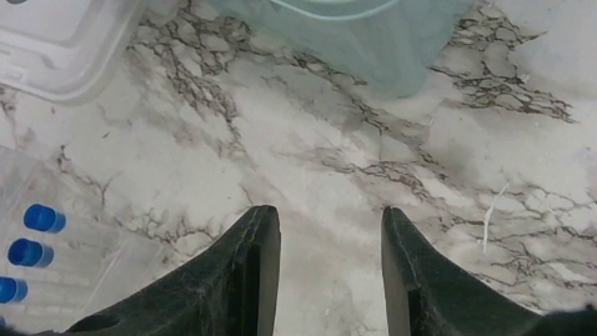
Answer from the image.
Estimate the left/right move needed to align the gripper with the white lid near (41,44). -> 22.4 cm to the left.
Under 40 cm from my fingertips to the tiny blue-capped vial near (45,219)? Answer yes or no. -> Yes.
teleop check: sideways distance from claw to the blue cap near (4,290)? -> 16.1 cm to the left.
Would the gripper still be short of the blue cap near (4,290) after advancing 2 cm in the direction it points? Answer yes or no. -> Yes.
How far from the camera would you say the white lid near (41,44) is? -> 40.3 cm.
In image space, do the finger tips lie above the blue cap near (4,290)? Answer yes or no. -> Yes.
